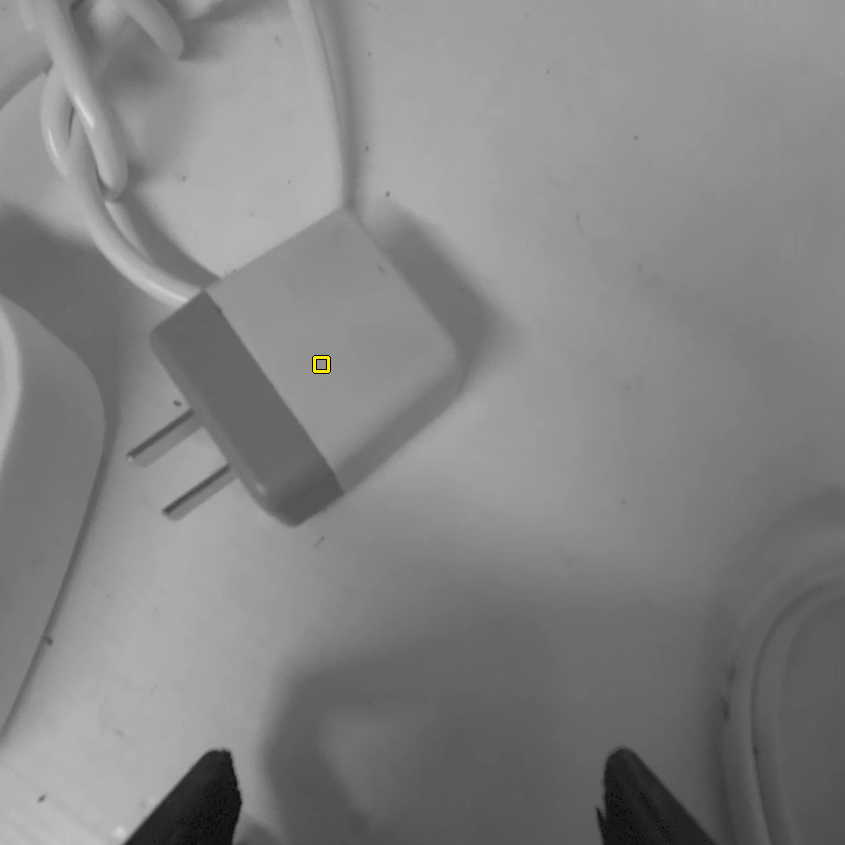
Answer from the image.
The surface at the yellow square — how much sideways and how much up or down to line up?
left 17 mm, then up 60 mm
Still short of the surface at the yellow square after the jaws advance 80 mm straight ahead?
no
